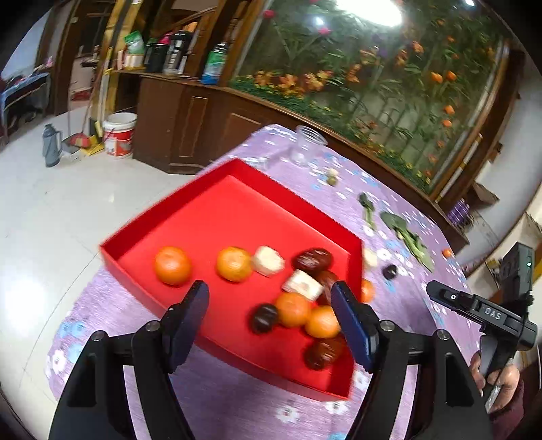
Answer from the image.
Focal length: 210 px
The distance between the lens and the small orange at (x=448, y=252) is 0.533 m.
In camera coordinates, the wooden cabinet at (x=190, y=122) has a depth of 1.261 m.
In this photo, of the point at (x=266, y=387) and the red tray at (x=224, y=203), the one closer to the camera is the point at (x=266, y=387).
